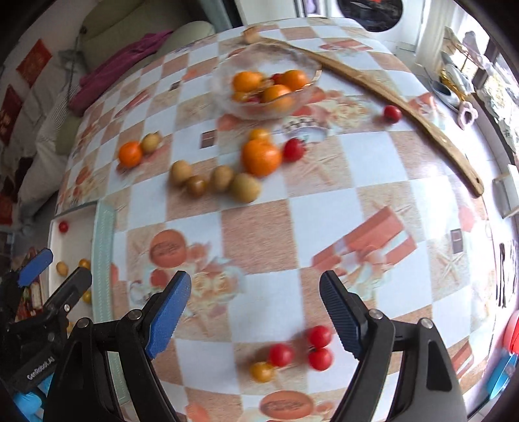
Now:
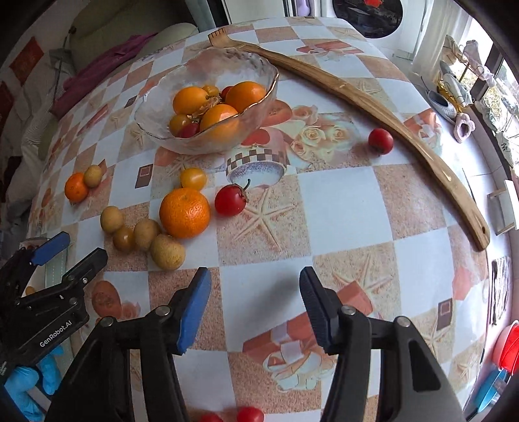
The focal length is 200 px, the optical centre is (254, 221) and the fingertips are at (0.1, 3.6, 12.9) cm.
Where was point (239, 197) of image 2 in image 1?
[301, 146]
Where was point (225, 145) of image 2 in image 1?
[282, 114]
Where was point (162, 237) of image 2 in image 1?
[243, 175]
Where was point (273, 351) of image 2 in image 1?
[336, 262]
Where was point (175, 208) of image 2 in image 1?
[256, 150]
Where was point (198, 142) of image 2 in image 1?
[262, 110]
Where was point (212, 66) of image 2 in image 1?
[258, 57]
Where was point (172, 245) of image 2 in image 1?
[252, 180]
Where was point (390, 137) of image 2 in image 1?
[398, 111]
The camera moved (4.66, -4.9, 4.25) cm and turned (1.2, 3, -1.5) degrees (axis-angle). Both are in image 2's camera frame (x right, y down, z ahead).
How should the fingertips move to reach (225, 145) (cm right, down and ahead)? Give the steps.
Match in image 1: (282, 114)
Lens distortion: too large to triangulate
Depth by eye ≈ 14.3 cm
Right of the camera ≈ -2.2 cm
Down from the camera ≈ -5.7 cm
From the fingertips = (right, down, depth) - fingertips = (-2.2, -5.7, 14.3) - (0.1, 3.6, 12.9) = (-2.3, -9.3, 1.4) cm
If I closed now, would that point be between the fingertips? no
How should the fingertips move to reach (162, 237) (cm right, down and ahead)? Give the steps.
Match in image 1: (243, 175)
Lens distortion: too large to triangulate
Depth by eye ≈ 12.9 cm
Right of the camera ≈ -6.4 cm
Down from the camera ≈ 1.1 cm
From the fingertips = (right, down, depth) - fingertips = (-6.4, 1.1, 12.9) - (0.1, 3.6, 12.9) = (-6.5, -2.5, 0.0) cm
If I closed now, would that point be between the fingertips? no
